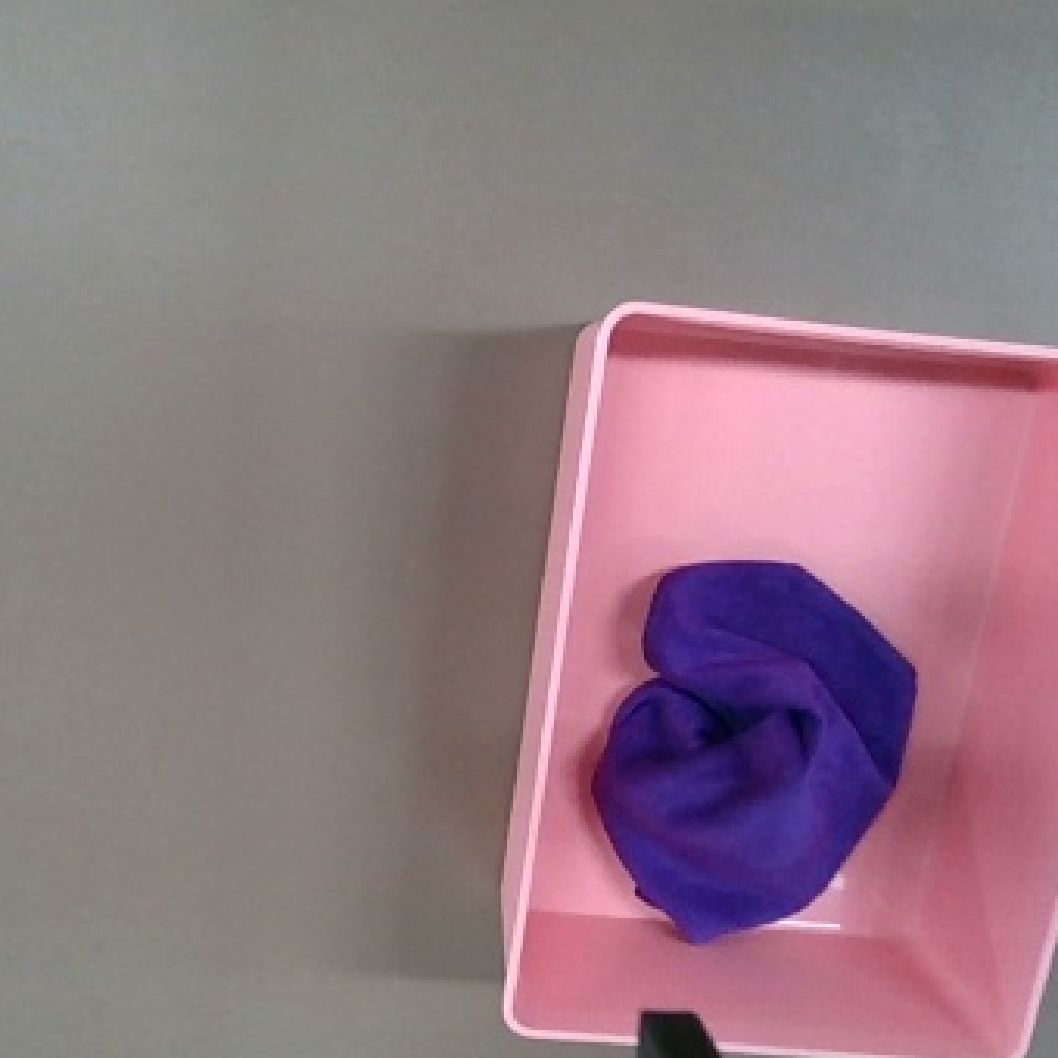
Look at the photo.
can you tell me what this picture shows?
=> a crumpled purple cloth lies in a pink bin on a plain grey surface.
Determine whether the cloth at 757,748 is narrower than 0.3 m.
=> yes
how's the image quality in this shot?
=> it's a bit soft and grainy, but everything is still easy to make out.
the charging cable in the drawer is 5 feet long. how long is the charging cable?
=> 5 feet
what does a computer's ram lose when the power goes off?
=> the data stored in it
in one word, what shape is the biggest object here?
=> rectangular
